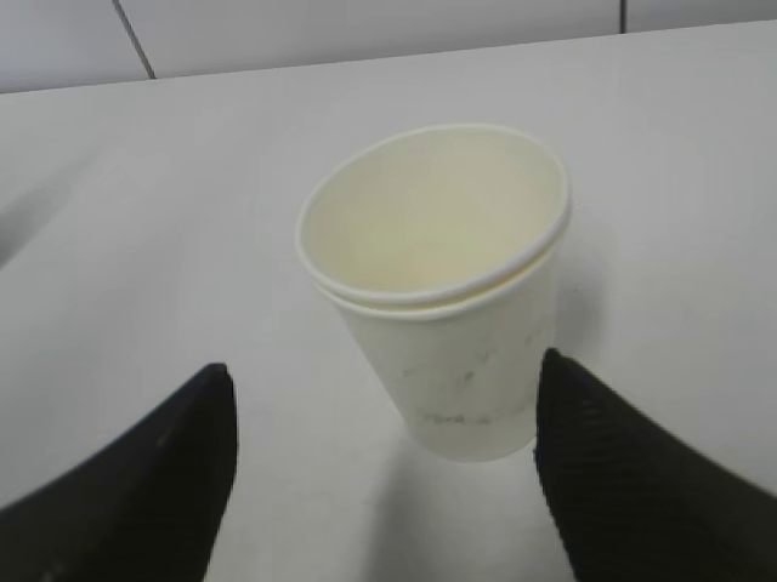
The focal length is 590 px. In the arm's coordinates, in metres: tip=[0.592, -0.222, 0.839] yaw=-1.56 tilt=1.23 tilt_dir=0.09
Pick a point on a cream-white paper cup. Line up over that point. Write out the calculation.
Cream-white paper cup: at (443, 292)
Where the gripper would land: (441, 549)
Gap right in the image ≈ 0.014 m
Gap up in the image ≈ 0.022 m
Image right, in the arm's axes = (cos(yaw), sin(yaw)) = (cos(-1.56), sin(-1.56)) = (0.011, -1.000)
Image up, in the arm's axes = (-sin(yaw), cos(yaw)) = (1.000, 0.011)
Move = gap right × image right + gap up × image up = 0.014 × (0.011, -1.000) + 0.022 × (1.000, 0.011) = (0.022, -0.014) m
Target = tip + move = (0.592, -0.222) + (0.022, -0.014) = (0.614, -0.236) m
Distance to move = √(0.022² + (-0.014)²) = 0.026 m
Lined up before moving (within 0.02 m)? 0.026 ≥ 0.02, so no
